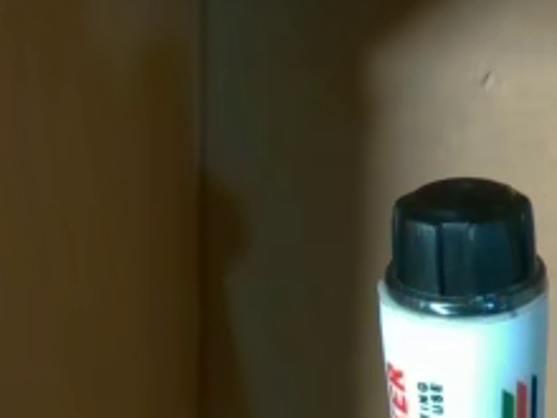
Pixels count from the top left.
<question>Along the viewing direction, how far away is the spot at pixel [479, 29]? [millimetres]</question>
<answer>189 millimetres</answer>
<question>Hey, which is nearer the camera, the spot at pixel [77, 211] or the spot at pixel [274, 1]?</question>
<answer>The spot at pixel [77, 211]</answer>
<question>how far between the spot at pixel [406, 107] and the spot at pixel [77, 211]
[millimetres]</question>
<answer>80 millimetres</answer>
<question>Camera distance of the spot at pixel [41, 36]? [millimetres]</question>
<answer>144 millimetres</answer>
